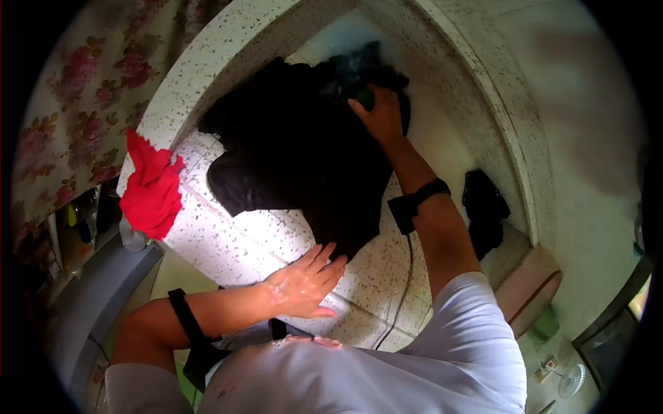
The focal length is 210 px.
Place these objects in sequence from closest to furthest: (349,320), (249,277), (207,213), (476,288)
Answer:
(476,288) < (207,213) < (249,277) < (349,320)

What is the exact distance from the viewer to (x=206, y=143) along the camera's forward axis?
276mm

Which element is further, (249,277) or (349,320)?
(349,320)

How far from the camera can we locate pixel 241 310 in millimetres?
247

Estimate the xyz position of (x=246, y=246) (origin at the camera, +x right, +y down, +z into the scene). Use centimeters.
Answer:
(-12.7, 5.2, 29.1)

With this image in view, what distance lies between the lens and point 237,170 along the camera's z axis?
11.47 inches

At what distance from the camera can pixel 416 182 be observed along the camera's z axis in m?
0.32

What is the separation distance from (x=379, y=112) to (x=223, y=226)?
316 millimetres

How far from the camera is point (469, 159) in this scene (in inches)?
19.06

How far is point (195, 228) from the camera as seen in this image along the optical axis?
0.871ft

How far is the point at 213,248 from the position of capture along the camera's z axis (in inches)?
11.11

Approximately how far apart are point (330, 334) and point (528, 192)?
0.54 meters

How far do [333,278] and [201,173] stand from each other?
26.9 centimetres

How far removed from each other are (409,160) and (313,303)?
0.27 meters

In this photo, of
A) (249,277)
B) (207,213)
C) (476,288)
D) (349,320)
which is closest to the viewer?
(476,288)

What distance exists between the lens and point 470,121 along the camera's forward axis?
1.223ft

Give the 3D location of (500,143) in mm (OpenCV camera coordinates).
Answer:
(355, -144, 327)

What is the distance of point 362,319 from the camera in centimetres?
38.2

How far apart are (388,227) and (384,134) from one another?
0.623ft

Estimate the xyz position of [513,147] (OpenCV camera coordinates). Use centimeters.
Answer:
(34.2, -12.1, 27.8)

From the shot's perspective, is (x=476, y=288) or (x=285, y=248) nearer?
(x=476, y=288)

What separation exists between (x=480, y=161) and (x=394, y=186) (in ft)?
0.93

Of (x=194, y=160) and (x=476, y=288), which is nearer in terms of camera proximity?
(x=476, y=288)
